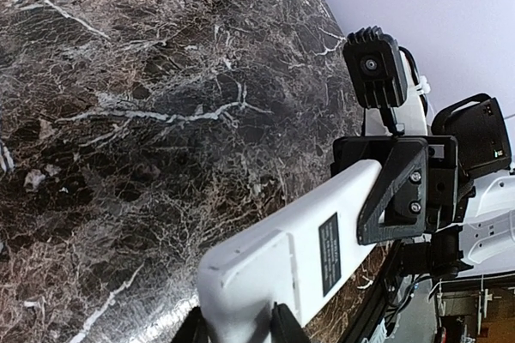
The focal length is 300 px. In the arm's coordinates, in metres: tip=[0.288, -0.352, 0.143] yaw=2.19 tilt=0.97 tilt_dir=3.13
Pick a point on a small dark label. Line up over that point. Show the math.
Small dark label: pixel (330, 263)
Going straight down, the gripper lands at: (240, 317)
Offset right in the picture ≈ 0.047 m
Offset up in the picture ≈ 0.017 m
Picture right, in the arm's axes = (cos(yaw), sin(yaw)) = (cos(2.19), sin(2.19)) = (-0.580, 0.814)
Picture up, in the arm's axes = (-sin(yaw), cos(yaw)) = (-0.814, -0.580)
Move = offset right * picture right + offset up * picture up = 0.047 * (-0.580, 0.814) + 0.017 * (-0.814, -0.580) = (-0.041, 0.028) m
New position = tip + move = (0.288, -0.352) + (-0.041, 0.028) = (0.247, -0.324) m
Distance to move = sqrt((-0.041)^2 + 0.028^2) = 0.050 m
Lined up already (within 0.02 m)? 0.050 >= 0.02, so no
